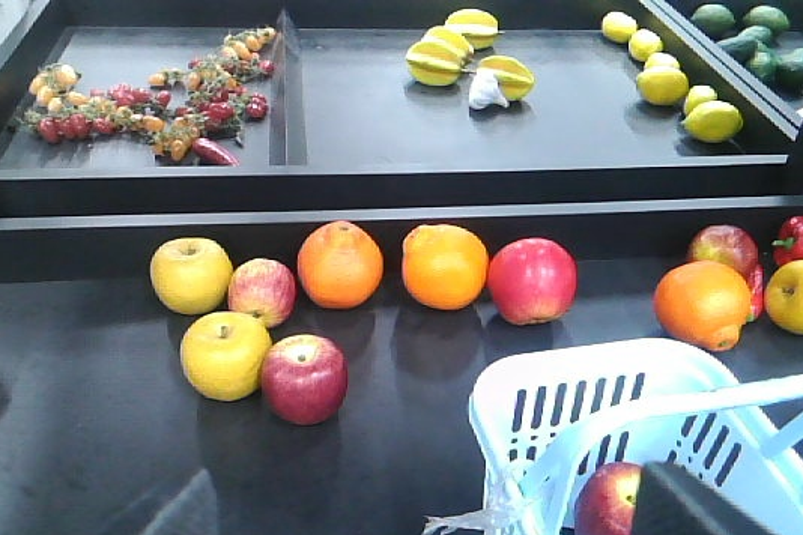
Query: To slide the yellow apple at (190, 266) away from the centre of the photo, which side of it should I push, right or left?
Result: right
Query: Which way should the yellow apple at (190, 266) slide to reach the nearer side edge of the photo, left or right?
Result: left
